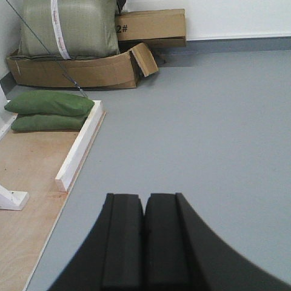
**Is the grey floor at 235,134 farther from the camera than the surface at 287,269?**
Yes

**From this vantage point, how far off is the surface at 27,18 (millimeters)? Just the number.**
1861

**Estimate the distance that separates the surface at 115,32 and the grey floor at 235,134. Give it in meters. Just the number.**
1.021

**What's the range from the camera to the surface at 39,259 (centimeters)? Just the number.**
111.2

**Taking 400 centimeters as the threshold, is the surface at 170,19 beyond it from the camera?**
No

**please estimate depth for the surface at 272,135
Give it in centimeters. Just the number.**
152.9

